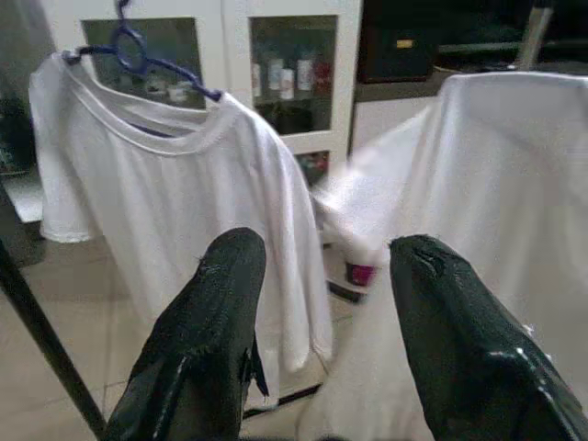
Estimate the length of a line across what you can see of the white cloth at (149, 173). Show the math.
Real size ≈ 43.5 cm
Opposite edges: (31, 78), (330, 321)
Size in the image = √((330 - 31)² + (321 - 78)²) = 385 px
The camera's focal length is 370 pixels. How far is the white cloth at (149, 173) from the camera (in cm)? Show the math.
Distance from the camera = focal length × real size / size in the image = 370 × 43.5 / 385 = 41.8 cm
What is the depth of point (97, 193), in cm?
48.3
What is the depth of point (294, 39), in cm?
96.5
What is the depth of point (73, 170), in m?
0.470
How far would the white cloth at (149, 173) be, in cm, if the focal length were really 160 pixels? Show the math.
Distance from the camera = focal length × real size / size in the image = 160 × 43.5 / 385 = 18.1 cm
